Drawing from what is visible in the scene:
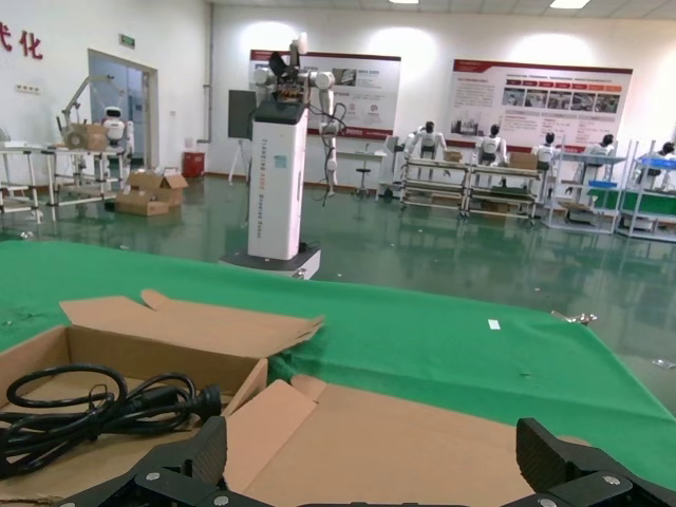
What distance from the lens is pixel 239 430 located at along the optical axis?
1.126 ft

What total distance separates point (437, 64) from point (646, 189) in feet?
10.589

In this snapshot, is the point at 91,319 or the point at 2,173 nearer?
the point at 91,319

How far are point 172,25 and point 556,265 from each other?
6170mm

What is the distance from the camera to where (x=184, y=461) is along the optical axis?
122 mm

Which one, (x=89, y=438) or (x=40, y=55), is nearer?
(x=89, y=438)

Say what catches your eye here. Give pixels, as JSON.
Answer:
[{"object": "single cord", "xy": [96, 406]}]

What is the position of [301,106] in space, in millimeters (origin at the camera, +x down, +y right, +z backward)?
(-889, -230, -2452)

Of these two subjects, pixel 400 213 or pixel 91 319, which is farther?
pixel 400 213

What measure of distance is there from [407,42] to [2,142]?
5.141m

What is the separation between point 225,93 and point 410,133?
309.9 centimetres

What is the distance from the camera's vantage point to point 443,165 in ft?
18.548

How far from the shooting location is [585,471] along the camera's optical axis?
0.380 ft

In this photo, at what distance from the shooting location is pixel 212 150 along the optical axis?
6.989m

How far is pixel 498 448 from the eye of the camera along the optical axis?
0.402 metres

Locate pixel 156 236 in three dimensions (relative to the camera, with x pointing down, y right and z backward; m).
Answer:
(-0.189, -1.741, -3.915)

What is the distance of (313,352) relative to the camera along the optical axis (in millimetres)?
565

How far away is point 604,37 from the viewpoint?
555.7 cm
